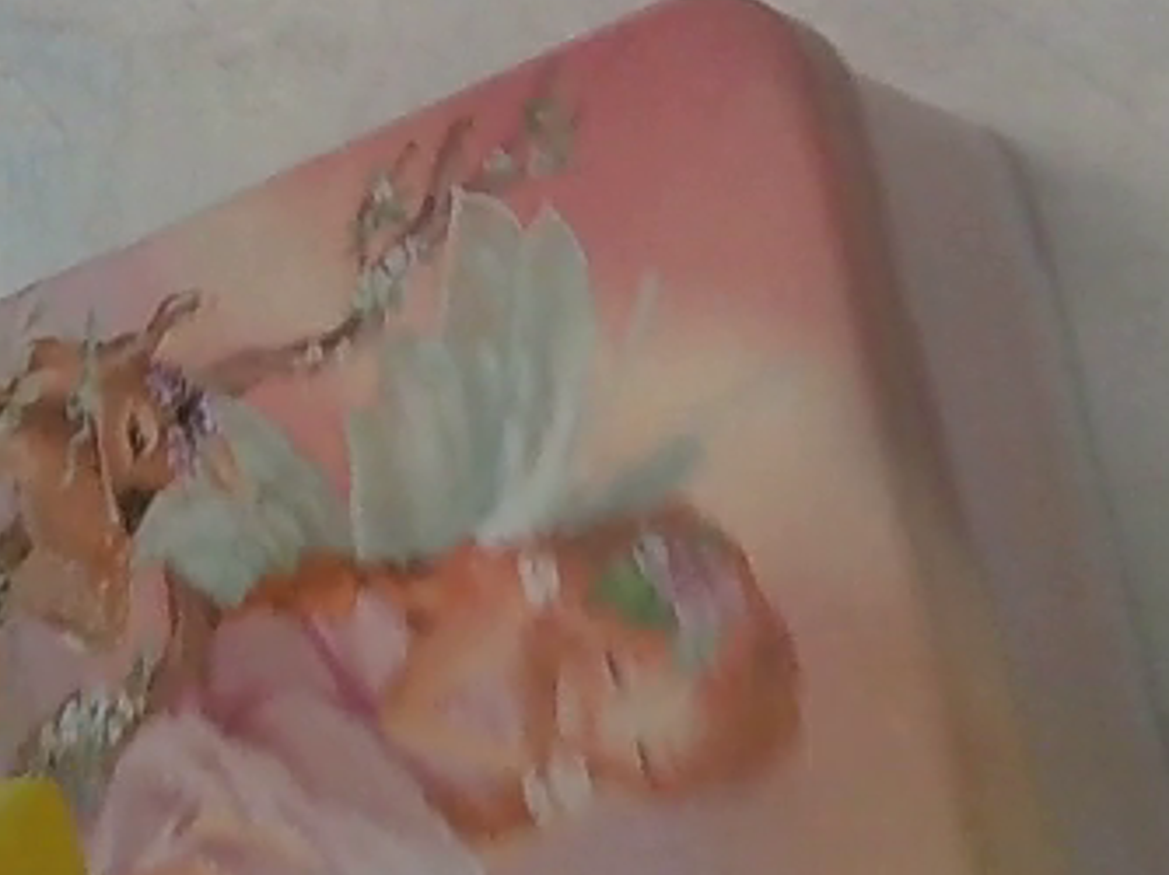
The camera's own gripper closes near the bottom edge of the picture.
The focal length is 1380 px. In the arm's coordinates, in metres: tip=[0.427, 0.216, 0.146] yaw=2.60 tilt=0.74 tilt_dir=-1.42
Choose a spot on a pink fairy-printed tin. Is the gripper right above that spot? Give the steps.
Pink fairy-printed tin: pixel (526, 568)
Where the gripper would land: (947, 716)
Offset right in the image ≈ -0.052 m
Offset up in the image ≈ 0.012 m
Image right, in the arm's axes = (cos(yaw), sin(yaw)) = (cos(2.60), sin(2.60)) = (-0.857, 0.516)
Image up, in the arm's axes = (-sin(yaw), cos(yaw)) = (-0.516, -0.857)
Move = offset right × image right + offset up × image up = -0.052 × (-0.857, 0.516) + 0.012 × (-0.516, -0.857) = (0.038, -0.037) m
Goal = tip + move = (0.427, 0.216) + (0.038, -0.037) = (0.465, 0.179) m
Length of the move = √(0.038² + (-0.037)²) = 0.053 m
Lined up (within 0.02 m)? 0.053 ≥ 0.02, so no
